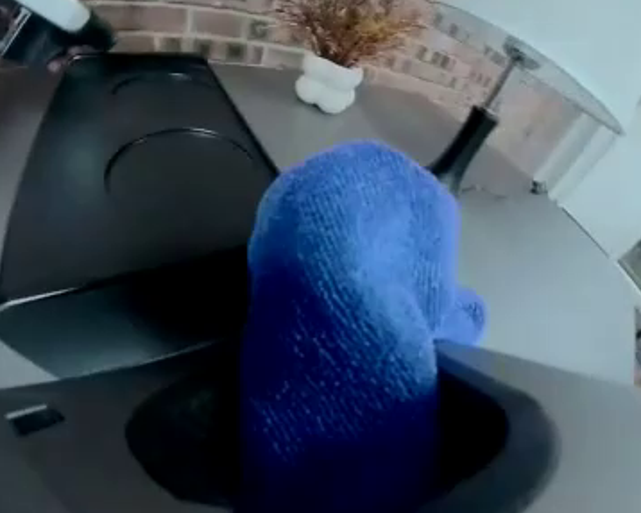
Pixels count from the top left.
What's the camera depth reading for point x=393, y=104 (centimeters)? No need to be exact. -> Approximately 54 cm.
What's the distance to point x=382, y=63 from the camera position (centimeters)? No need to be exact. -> The depth is 67 cm.
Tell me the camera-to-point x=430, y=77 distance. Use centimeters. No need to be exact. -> Point x=430, y=77 sits about 79 cm away.
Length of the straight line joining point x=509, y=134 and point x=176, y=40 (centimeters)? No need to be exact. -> I'd say 185 cm.
